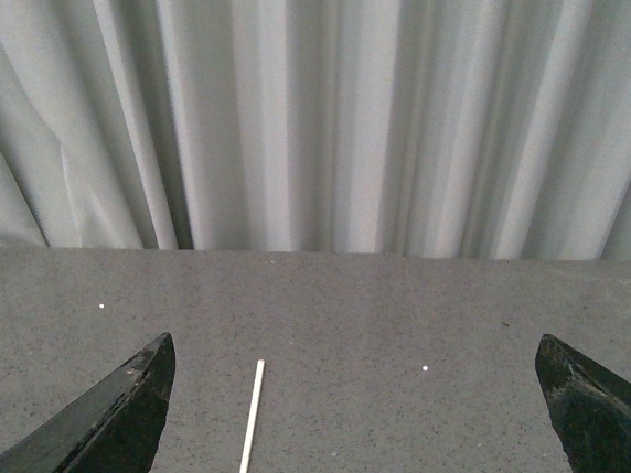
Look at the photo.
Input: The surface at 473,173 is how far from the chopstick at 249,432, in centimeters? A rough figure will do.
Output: The surface at 473,173 lies at a distance from the chopstick at 249,432 of about 45 centimeters.
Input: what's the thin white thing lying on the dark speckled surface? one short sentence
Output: It's a thin, plain white stick, possibly a chopstick.
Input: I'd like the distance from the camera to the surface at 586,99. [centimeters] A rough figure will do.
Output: The camera is separated from the surface at 586,99 by 61 centimeters.
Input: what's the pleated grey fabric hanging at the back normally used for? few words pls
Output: screening off an area or window
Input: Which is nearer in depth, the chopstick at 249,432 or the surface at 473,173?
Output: From the camera's viewpoint, the closer of the chopstick at 249,432 and the surface at 473,173 is the chopstick at 249,432.
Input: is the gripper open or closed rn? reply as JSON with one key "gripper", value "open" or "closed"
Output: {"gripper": "open"}
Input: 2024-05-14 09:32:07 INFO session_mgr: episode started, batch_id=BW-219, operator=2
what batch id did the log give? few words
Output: batch BW-219
